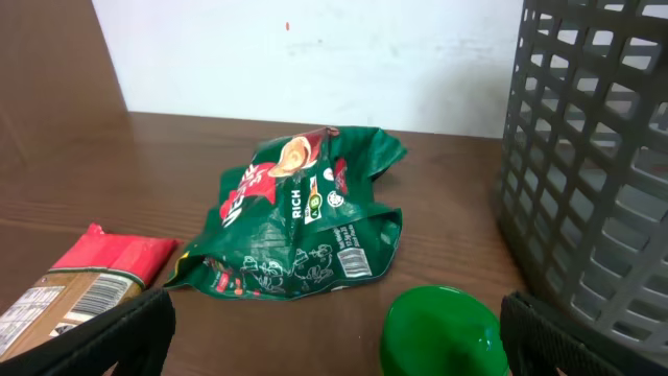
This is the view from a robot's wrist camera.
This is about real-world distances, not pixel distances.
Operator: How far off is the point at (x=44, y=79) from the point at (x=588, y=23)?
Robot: Approx. 698 mm.
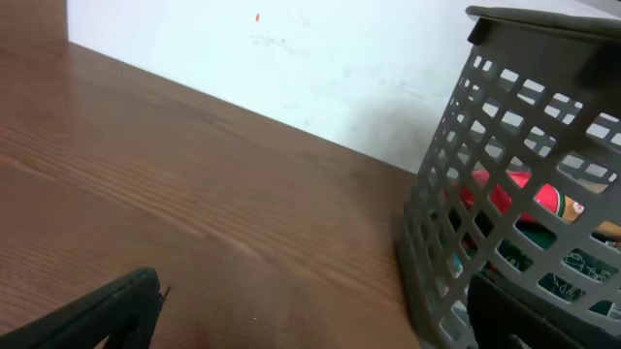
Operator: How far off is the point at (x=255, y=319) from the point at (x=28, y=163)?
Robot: Approx. 288 mm.
